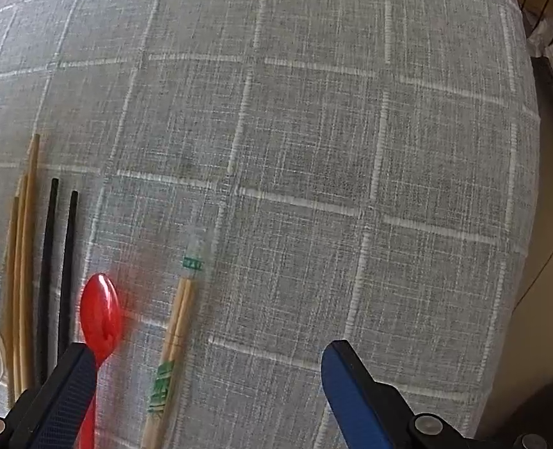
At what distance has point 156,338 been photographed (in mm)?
185

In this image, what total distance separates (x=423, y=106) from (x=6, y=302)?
261 mm

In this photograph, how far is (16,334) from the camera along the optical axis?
19.3 centimetres

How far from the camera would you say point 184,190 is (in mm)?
194

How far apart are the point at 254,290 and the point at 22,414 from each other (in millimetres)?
124

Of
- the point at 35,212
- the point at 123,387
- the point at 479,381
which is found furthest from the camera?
the point at 35,212

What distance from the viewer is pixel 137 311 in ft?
0.619

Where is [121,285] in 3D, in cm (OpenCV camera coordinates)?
(-8.0, 3.2, 19.2)

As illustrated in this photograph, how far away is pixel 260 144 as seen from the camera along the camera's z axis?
19.1cm

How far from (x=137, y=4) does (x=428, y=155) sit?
0.646 ft

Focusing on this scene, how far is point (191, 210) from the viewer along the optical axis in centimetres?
19.2

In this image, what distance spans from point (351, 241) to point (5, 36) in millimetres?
299

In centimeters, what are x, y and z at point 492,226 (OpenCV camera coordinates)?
(10.4, 0.0, 16.9)

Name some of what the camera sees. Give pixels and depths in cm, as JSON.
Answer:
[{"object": "red spoon", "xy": [100, 308], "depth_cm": 18.0}, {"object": "wrapped chopsticks", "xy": [174, 353], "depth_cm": 17.8}]

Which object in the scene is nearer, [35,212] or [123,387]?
[123,387]

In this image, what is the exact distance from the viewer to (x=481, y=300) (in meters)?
0.164

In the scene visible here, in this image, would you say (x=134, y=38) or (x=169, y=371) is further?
(x=134, y=38)

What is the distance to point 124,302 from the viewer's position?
19.0 cm
